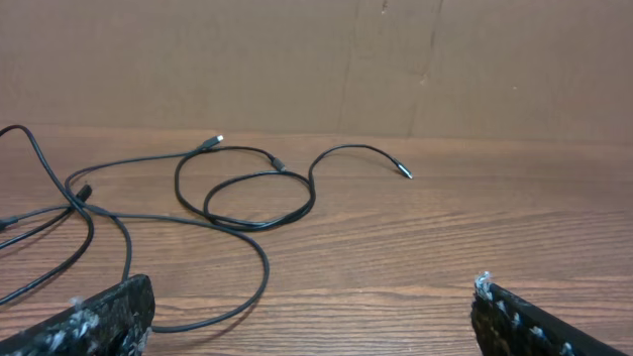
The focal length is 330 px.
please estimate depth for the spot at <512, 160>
23.5 in

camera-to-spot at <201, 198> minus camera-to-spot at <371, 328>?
5.5 in

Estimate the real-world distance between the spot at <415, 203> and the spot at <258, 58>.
13.7 in

